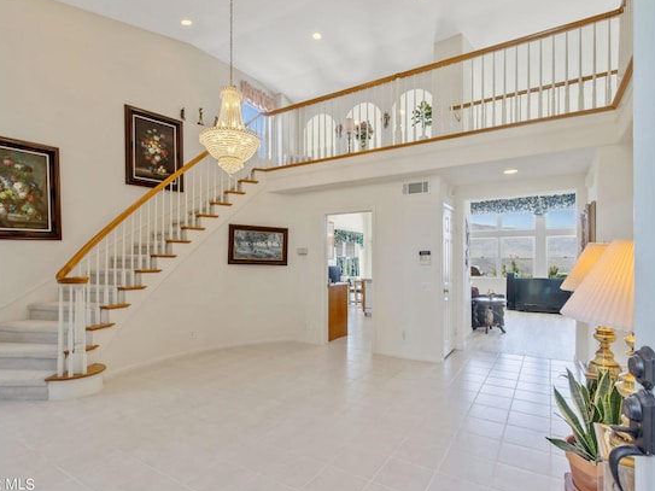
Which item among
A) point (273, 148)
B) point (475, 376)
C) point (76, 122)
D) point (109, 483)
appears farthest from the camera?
point (273, 148)

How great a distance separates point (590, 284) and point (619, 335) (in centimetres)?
239

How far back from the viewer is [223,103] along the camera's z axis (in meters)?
3.97

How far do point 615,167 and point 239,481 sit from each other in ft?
14.3

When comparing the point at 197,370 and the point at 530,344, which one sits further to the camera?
the point at 530,344

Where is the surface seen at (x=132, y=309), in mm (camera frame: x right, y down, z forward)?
(-2432, 801, 4383)

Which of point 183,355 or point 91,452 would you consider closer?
point 91,452

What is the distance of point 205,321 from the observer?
526 centimetres

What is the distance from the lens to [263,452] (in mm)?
2566

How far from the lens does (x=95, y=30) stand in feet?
16.9

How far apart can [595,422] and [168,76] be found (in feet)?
22.8

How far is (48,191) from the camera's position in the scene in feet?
15.2

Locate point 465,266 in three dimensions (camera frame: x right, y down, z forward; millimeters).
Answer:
(2343, 353, 5867)

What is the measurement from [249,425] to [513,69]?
7737 millimetres

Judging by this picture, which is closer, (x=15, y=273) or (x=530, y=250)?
(x=15, y=273)

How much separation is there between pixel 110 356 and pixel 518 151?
5292 millimetres

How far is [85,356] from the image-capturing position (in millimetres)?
3713

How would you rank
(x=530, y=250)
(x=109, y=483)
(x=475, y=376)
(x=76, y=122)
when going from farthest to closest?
(x=530, y=250)
(x=76, y=122)
(x=475, y=376)
(x=109, y=483)

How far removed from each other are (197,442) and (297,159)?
196 inches

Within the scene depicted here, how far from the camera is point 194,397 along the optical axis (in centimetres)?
359

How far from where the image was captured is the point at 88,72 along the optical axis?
5067mm

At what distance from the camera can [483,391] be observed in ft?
12.3

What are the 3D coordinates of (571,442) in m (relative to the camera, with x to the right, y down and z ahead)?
(1.46, 1.18, 2.04)
